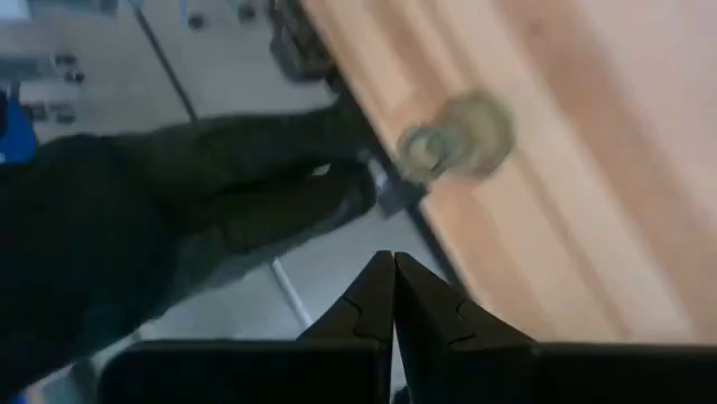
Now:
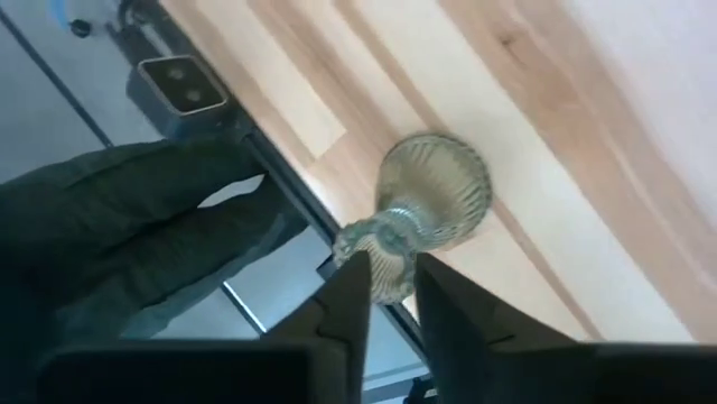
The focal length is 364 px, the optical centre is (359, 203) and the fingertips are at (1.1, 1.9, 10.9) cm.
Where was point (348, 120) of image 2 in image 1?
[418, 83]
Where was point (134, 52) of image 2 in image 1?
[279, 24]
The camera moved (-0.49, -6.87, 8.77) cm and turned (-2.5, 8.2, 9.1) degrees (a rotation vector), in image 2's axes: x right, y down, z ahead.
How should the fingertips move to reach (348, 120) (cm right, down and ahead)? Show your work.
Match in image 1: (418, 83)
Lens distortion: small
With the camera's turn undone = (418, 83) rotated by (2.5, -8.2, -9.1) degrees = (345, 63)
Disparity in y = 63 - 120 = -57 px
Pixels from centre = 63 - 203 = -140 px
Depth = (focal length * move down - pixels from centre * move ahead) / disparity = (364 * (-6.87) - (-140) * 8.77) / (-57) = (-2500.68 - (-1227.8)) / (-57) = -1272.88 / (-57) = 22.3 cm
Right of the camera = (x - centre x) * depth / focal length = (348 - 359) * 22.3 / 364 = -0.7 cm
Down from the camera = (y - centre y) * depth / focal length = (120 - 203) * 22.3 / 364 = -5.1 cm
Offset = (right, down, depth) - fingertips = (-0.7, -5.1, 22.3) - (1.1, 1.9, 10.9) = (-1.8, -7.0, 11.4) cm
Would closing now pinch that exact spot? no
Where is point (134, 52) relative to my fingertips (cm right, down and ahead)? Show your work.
Match in image 1: (279, 24)
Lens distortion: small
With the camera's turn undone = (279, 24) rotated by (2.5, -8.2, -9.1) degrees = (189, 15)
Disparity in x = 189 - 134 = 55 px
Pixels from centre = 189 - 359 = -170 px
Depth = (focal length * move right - pixels from centre * move ahead) / disparity = (364 * (-0.49) - (-170) * 8.77) / 55 = (-178.36 - (-1490.9)) / 55 = 1312.54 / 55 = 23.9 cm
Right of the camera: about -15.0 cm
Down from the camera: about -10.0 cm
Offset = (right, down, depth) - fingertips = (-15.0, -10.0, 23.9) - (1.1, 1.9, 10.9) = (-16.1, -11.9, 13.0) cm
Would closing now pinch that exact spot? no
